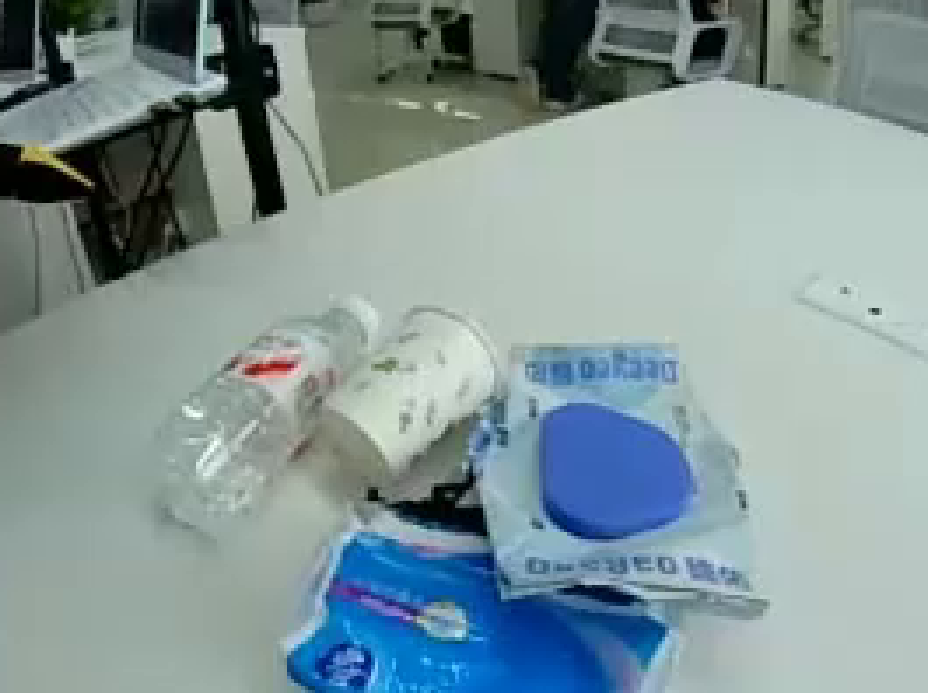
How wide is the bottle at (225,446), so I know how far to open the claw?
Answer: 5.8cm
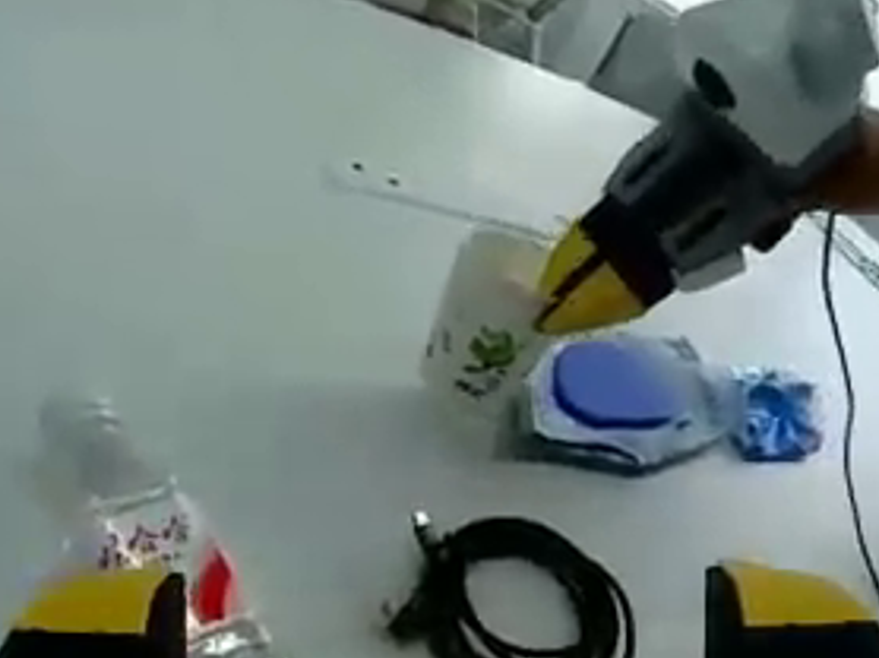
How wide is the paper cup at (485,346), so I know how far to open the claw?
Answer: 5.4cm
